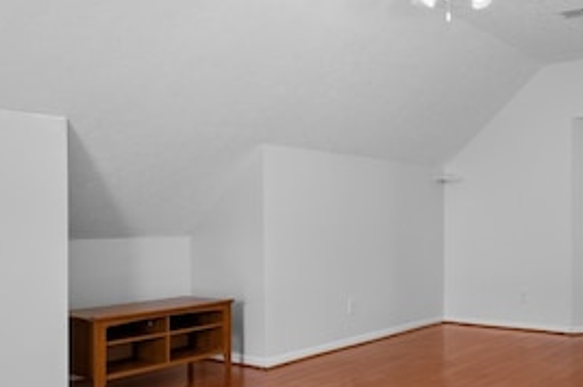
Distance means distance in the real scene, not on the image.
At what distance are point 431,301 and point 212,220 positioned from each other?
104 inches

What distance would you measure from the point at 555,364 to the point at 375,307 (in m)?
1.86

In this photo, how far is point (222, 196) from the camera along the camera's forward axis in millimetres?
5700

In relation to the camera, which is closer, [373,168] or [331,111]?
[331,111]

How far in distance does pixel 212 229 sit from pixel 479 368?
2.40 metres

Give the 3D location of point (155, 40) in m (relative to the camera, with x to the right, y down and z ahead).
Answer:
(-0.69, -0.81, 4.02)

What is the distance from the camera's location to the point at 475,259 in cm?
709

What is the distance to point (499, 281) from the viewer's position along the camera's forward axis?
689 cm

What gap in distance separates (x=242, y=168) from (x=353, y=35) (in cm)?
137

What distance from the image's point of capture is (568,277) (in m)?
6.29

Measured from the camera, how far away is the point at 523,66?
639 centimetres

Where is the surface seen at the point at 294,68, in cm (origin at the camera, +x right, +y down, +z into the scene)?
(5, -83, 480)

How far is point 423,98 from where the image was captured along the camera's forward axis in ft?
19.7

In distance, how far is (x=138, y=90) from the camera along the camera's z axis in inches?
171

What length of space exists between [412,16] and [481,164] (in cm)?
260

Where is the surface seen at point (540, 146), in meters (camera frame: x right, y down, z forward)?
(2.47, -0.47, 6.60)

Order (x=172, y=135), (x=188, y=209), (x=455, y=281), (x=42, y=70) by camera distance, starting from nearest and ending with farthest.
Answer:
(x=42, y=70), (x=172, y=135), (x=188, y=209), (x=455, y=281)

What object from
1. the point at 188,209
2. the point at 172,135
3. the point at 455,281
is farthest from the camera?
the point at 455,281

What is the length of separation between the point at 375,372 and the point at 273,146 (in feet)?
6.20

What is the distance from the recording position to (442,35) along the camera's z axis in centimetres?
535

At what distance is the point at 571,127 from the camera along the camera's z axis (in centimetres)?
637

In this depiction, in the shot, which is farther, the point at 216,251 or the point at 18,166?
the point at 216,251

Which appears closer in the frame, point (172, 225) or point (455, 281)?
point (172, 225)
